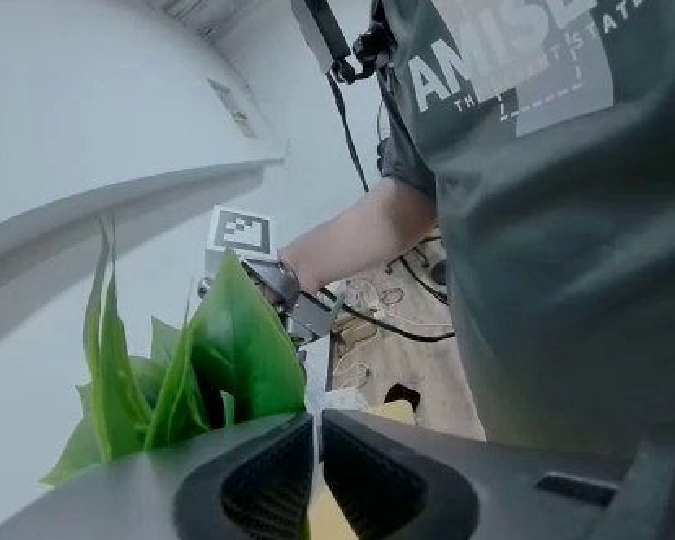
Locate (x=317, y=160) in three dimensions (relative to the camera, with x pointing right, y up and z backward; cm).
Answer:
(-19.0, 115.3, -246.6)

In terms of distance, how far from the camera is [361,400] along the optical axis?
1190 millimetres

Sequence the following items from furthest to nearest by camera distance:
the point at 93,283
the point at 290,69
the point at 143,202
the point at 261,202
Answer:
the point at 290,69 → the point at 261,202 → the point at 143,202 → the point at 93,283

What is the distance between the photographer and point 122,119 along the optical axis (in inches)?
23.40

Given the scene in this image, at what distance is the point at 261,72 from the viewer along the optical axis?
7.130 ft

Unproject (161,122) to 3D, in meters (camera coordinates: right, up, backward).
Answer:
(-0.706, 0.635, -0.796)

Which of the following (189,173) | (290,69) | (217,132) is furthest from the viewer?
(290,69)

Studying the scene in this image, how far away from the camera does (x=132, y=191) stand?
2.099 ft

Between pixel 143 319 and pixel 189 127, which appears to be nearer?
pixel 143 319

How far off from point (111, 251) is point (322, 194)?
86.61 inches

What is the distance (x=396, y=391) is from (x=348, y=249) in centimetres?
127.1

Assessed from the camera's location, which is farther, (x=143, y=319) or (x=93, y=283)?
(x=143, y=319)

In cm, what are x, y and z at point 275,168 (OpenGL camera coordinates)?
(-60.2, 103.1, -233.2)

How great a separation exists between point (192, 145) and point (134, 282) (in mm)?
697

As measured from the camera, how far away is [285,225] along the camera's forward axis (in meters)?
1.997

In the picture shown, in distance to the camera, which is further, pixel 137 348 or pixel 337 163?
pixel 337 163

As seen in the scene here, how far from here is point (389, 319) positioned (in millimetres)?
1856

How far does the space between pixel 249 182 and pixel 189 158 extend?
34.89 inches

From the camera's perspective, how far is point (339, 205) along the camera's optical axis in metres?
2.591

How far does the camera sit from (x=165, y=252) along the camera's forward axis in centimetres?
77.5

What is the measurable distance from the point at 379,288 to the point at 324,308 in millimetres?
2055

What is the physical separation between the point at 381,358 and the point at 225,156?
156.3 centimetres

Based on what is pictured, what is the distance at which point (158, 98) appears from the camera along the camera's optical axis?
0.827 metres
